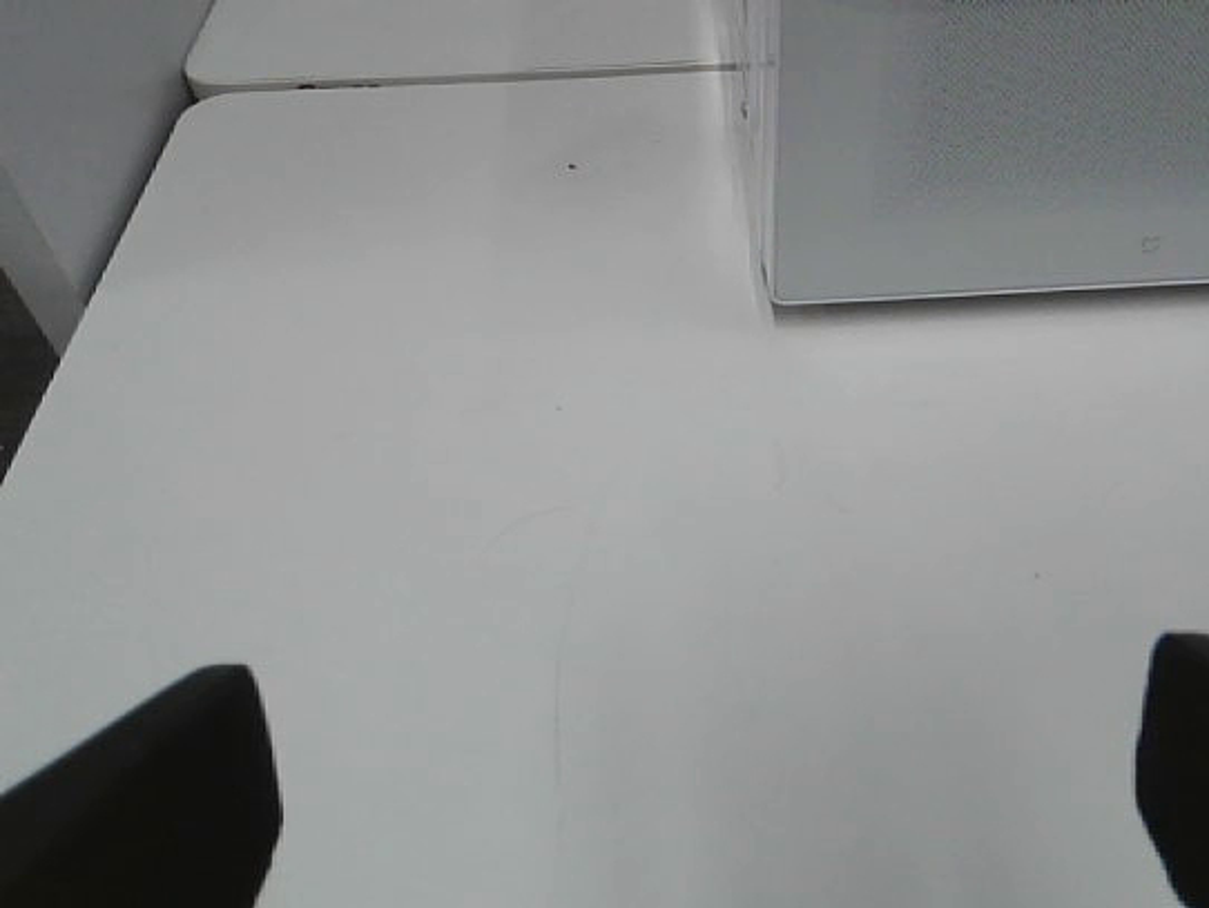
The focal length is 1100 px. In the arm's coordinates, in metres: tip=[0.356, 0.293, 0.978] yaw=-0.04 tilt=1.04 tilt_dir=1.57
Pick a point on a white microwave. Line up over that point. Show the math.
White microwave: at (949, 146)
Spot straight below the gripper: below the image
Error right in the image ~ 0.094 m
Error up in the image ~ 0.357 m
Image right, in the arm's axes = (cos(yaw), sin(yaw)) = (cos(-0.04), sin(-0.04)) = (0.999, -0.040)
Image up, in the arm's axes = (-sin(yaw), cos(yaw)) = (0.040, 0.999)
Move = error right * image right + error up * image up = 0.094 * (0.999, -0.040) + 0.357 * (0.040, 0.999) = (0.108, 0.353) m
Goal = tip + move = (0.356, 0.293) + (0.108, 0.353) = (0.464, 0.646) m
Length of the move = sqrt(0.108**2 + 0.353**2) = 0.369 m
Lined up already (within 0.02 m)? 0.369 >= 0.02, so no
